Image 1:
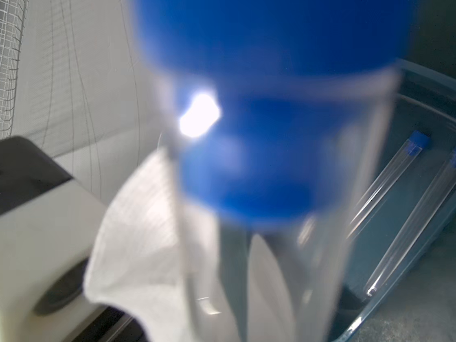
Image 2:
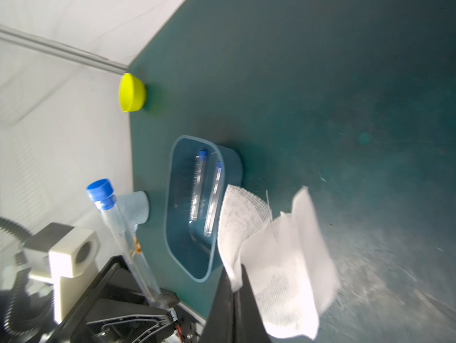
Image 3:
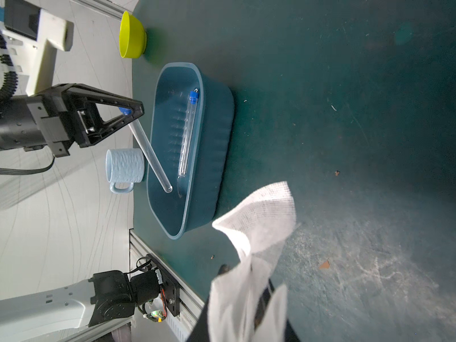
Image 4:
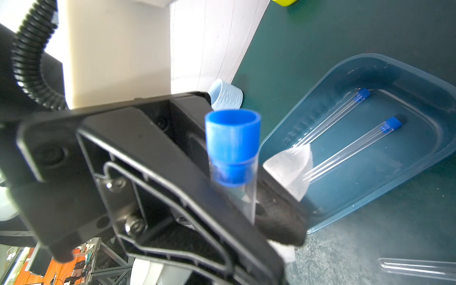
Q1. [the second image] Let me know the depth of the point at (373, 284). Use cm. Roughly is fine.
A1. 23 centimetres

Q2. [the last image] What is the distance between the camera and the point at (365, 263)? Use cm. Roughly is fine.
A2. 21 centimetres

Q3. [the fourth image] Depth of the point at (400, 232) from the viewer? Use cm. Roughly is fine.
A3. 19 centimetres

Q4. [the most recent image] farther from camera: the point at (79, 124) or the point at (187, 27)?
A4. The point at (187, 27)

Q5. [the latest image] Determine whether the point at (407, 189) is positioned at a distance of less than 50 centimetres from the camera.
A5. Yes

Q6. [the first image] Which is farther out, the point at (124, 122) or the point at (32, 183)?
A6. The point at (124, 122)

